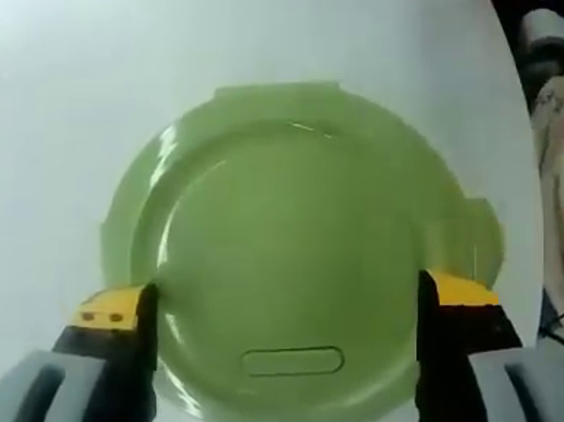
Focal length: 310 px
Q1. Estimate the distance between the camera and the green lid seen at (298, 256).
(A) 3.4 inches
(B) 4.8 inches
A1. (B)

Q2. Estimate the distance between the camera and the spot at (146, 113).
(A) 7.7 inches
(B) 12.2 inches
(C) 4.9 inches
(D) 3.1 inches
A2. (A)

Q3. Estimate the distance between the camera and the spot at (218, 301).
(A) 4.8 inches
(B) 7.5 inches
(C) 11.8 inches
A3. (A)

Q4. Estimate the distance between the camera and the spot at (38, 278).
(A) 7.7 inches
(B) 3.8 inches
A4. (A)

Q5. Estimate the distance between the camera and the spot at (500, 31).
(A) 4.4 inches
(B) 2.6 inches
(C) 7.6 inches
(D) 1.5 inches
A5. (C)

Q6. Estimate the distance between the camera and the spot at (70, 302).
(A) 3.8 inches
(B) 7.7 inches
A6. (B)

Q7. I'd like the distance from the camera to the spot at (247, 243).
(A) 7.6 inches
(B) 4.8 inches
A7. (B)

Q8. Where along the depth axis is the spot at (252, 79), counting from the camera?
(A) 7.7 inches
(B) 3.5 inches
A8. (A)

